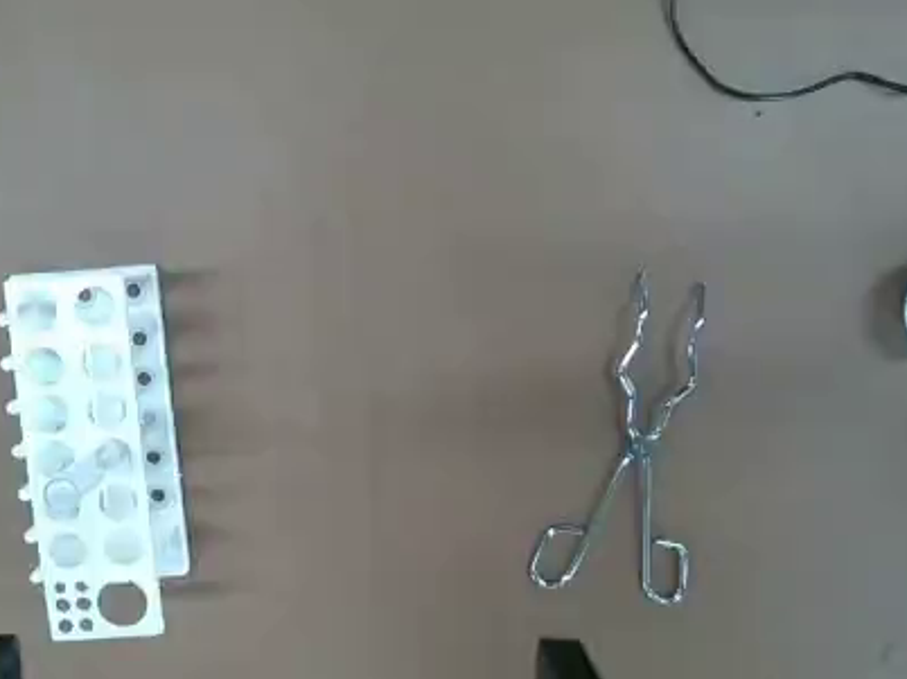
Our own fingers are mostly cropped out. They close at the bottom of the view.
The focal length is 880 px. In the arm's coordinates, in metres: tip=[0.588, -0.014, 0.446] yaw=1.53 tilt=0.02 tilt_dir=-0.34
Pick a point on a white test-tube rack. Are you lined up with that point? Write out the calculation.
White test-tube rack: at (93, 456)
Going straight down, the gripper lands at: (333, 345)
Gap right in the image ≈ -0.141 m
Gap up in the image ≈ -0.055 m
Image right, in the arm's axes = (cos(yaw), sin(yaw)) = (cos(1.53), sin(1.53)) = (0.041, 0.999)
Image up, in the arm's axes = (-sin(yaw), cos(yaw)) = (-0.999, 0.041)
Move = gap right × image right + gap up × image up = -0.141 × (0.041, 0.999) + (-0.055) × (-0.999, 0.041) = (0.049, -0.143) m
New position = tip + move = (0.588, -0.014) + (0.049, -0.143) = (0.637, -0.157) m
Length of the move = √(0.049² + (-0.143)²) = 0.151 m
Lined up (within 0.02 m)? 0.151 ≥ 0.02, so no
